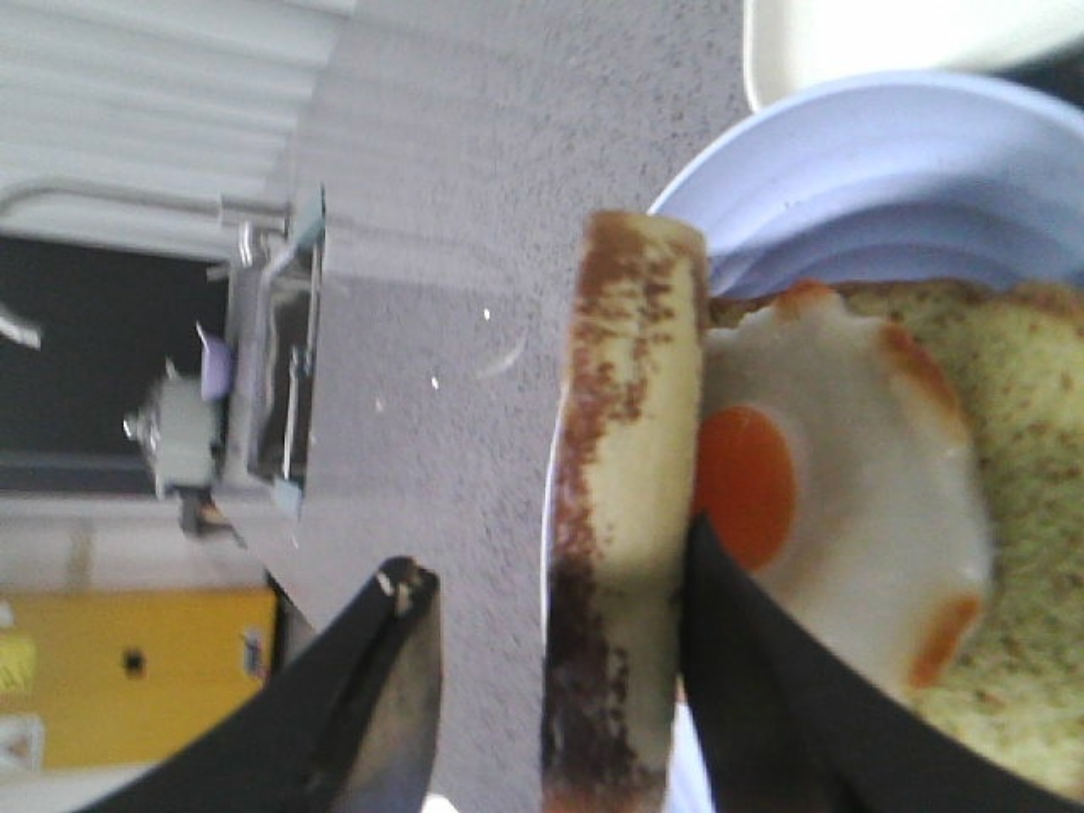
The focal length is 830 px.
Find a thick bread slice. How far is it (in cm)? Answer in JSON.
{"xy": [630, 405], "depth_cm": 10.9}
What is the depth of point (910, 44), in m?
0.199
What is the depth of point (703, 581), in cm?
10.1
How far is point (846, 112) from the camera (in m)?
0.182
